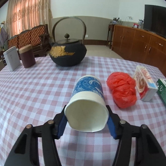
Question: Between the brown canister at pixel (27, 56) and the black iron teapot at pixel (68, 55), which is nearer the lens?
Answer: The black iron teapot.

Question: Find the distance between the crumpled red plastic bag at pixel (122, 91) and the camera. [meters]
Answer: Around 0.141 m.

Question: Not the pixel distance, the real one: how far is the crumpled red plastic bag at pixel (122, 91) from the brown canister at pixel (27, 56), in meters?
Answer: Around 0.384 m.

